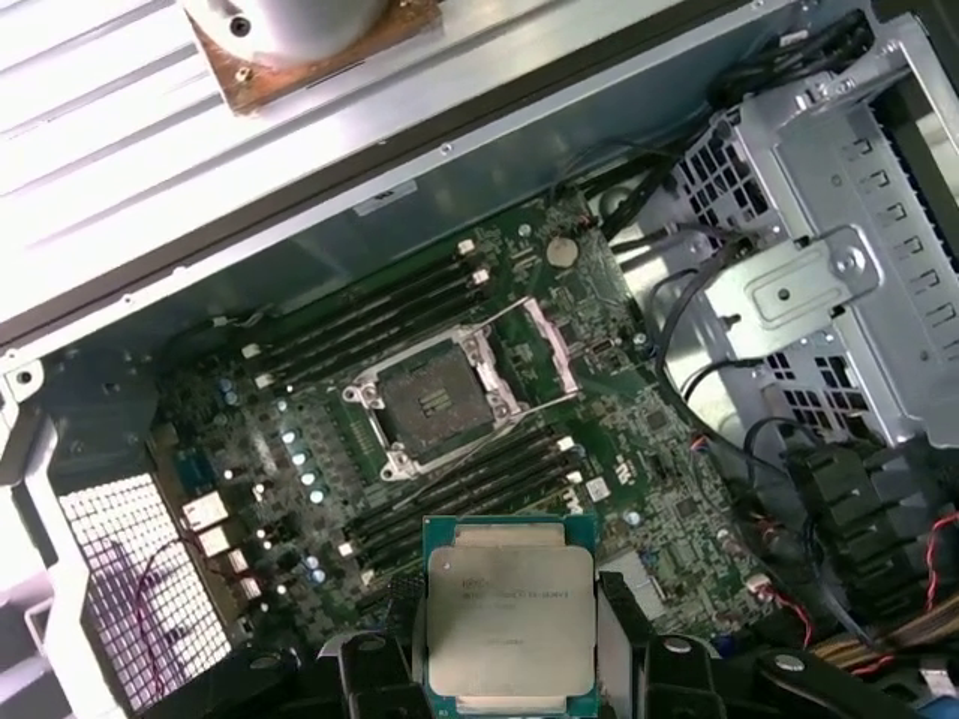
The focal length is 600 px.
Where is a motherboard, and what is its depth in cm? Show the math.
Pixel: (471, 381)
Opposite edges: (238, 591), (663, 401)
Apparent size = sqrt((663 - 238)^2 + (591 - 401)^2) = 466 px
Physical size ≈ 28.9 cm
Distance from the camera = focal length * physical size / apparent size = 600 * 28.9 / 466 = 37.2 cm
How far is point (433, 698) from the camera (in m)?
0.152
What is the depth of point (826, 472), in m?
0.304
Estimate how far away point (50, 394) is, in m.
0.247
